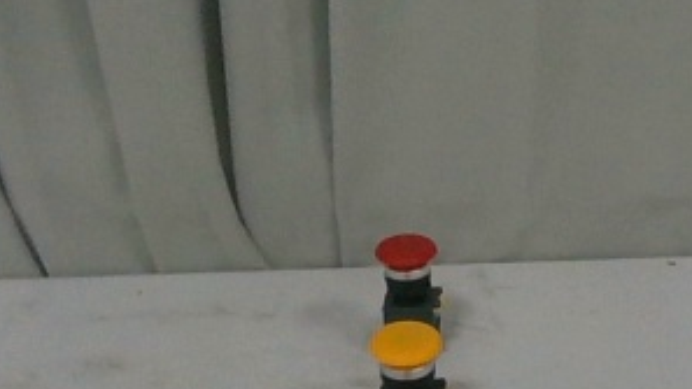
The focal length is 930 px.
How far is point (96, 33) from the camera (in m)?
0.573
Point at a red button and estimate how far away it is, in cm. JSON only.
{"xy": [399, 252], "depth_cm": 56.6}
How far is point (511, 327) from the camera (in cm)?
62.6
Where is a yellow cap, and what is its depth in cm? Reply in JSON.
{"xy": [404, 345], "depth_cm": 47.6}
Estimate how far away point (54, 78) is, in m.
0.602
